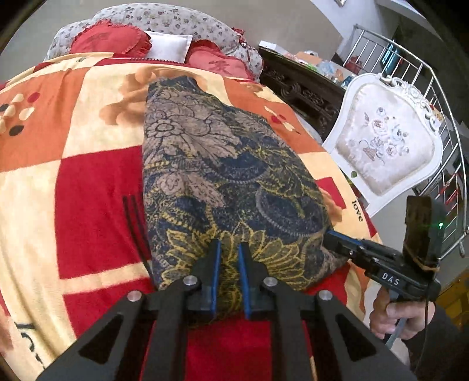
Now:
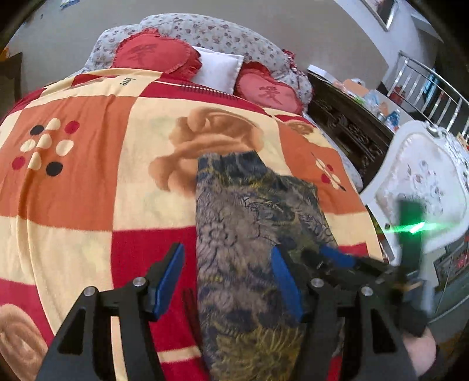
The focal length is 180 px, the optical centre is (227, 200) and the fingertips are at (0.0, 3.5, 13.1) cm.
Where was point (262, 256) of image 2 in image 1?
[211, 151]
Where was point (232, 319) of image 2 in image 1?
[184, 206]
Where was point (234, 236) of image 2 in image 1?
[181, 128]
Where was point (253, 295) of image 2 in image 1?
[207, 184]
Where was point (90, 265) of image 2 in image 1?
[37, 190]
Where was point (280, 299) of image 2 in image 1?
[238, 193]
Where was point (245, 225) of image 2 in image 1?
[194, 122]
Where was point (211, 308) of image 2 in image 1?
[158, 196]
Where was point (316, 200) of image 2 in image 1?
[268, 125]
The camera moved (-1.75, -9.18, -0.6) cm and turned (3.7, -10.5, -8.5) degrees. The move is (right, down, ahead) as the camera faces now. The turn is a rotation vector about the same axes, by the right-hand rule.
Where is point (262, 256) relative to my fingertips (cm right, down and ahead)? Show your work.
Same point in image 1: (211, 151)
Lens distortion: small
With the camera's turn undone = (211, 151) rotated by (-3.7, 10.5, 8.5) degrees = (250, 164)
Shift in y = 164 − 256 = -92 px
Pixels from centre = 164 − 200 = -36 px
Depth = (focal length × move down − pixels from centre × move ahead) / shift = (180 × (-9.18) − (-36) × (-0.6)) / (-92) = (-1652.4 − 21.6) / (-92) = -1674 / (-92) = 18.2 cm
Right of the camera ≈ 3.7 cm
Down from the camera ≈ 5.9 cm
From the fingertips = (right, down, depth) − fingertips = (3.7, 5.9, 18.2) − (0.0, 3.5, 13.1) = (3.7, 2.4, 5.1) cm
If I closed now, would that point be between the fingertips? no
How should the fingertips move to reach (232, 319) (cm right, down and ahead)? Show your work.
Same point in image 1: (184, 206)
Lens distortion: too large to triangulate
Estimated depth ≈ 12.7 cm
Right of the camera ≈ 0.4 cm
Down from the camera ≈ 10.0 cm
From the fingertips = (right, down, depth) − fingertips = (0.4, 10.0, 12.7) − (0.0, 3.5, 13.1) = (0.4, 6.5, -0.4) cm
If I closed now, would that point be between the fingertips? no
